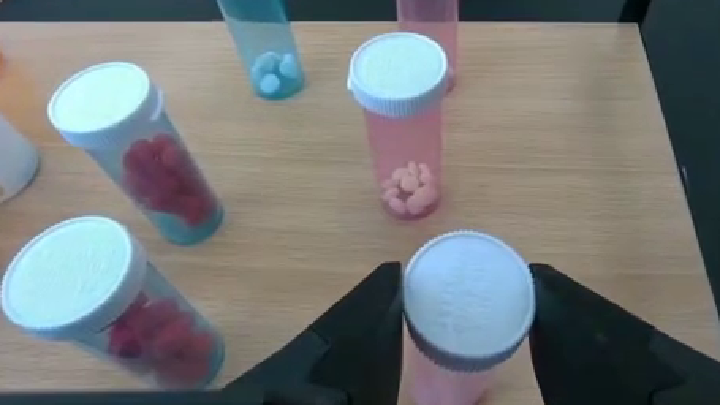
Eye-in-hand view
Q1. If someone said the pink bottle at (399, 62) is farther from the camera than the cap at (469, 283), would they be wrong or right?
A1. right

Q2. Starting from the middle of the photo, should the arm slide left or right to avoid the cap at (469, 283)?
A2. left

